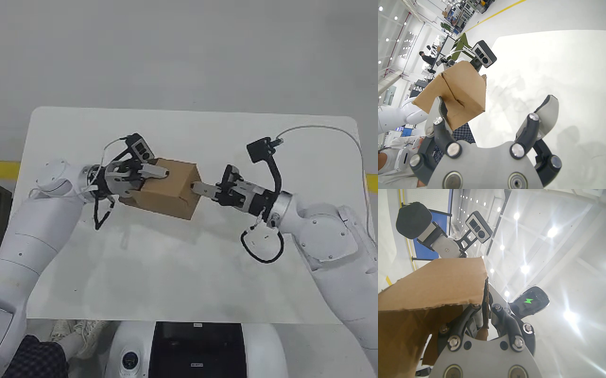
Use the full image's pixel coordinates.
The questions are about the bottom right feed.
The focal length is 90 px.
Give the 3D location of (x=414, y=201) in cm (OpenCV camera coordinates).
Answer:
(-173.4, -197.6, 176.5)

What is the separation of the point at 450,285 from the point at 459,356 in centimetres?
5.1

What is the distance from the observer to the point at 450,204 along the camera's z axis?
208.4 centimetres

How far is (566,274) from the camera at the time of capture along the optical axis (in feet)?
9.060

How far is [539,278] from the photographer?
11.918 feet

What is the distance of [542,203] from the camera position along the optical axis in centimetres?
303.8

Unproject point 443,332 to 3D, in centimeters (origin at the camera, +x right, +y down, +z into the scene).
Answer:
(-3.6, 3.9, 6.8)

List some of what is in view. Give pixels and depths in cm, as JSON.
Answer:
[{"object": "carton", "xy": [436, 285], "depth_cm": 7.2}]

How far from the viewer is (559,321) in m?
2.912

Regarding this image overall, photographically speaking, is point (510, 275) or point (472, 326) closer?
point (472, 326)

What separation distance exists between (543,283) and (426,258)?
455.1 cm

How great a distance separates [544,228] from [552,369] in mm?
5589

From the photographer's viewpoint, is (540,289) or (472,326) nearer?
(472,326)

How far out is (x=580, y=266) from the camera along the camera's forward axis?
8.009 feet

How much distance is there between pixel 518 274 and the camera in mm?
4475

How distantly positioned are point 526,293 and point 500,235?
17.281ft

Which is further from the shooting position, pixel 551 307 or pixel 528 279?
pixel 528 279

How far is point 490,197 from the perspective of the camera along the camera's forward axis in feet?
14.852
